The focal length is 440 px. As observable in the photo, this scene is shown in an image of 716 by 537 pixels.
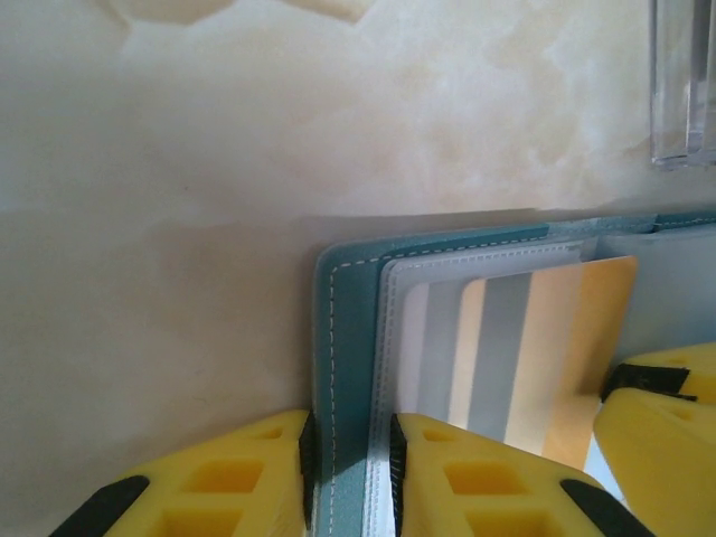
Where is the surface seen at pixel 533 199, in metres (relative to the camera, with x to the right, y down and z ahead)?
(0.042, -0.017, 0.102)

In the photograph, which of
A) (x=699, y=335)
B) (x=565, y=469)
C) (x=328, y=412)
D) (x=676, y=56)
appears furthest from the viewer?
(x=699, y=335)

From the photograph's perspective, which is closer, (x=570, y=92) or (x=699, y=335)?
(x=570, y=92)

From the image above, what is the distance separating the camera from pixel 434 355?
92 mm

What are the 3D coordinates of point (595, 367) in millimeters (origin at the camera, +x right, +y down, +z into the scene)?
(66, 26, 118)

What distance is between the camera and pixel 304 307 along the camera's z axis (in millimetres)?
85

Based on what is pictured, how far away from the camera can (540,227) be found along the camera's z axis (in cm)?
10.1

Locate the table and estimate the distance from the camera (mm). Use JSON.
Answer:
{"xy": [224, 169], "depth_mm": 70}

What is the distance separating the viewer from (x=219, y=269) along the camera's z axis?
0.247 ft

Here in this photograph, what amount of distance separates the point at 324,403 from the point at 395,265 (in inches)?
1.18

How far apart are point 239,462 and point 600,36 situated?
0.112 meters

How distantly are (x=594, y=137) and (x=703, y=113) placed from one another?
0.043 metres

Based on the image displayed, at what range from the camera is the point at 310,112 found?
0.241 feet

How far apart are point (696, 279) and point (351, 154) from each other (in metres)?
0.113

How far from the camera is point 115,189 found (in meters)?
0.065

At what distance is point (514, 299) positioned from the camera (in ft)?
0.321

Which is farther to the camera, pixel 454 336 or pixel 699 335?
pixel 699 335

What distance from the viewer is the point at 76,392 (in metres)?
0.071
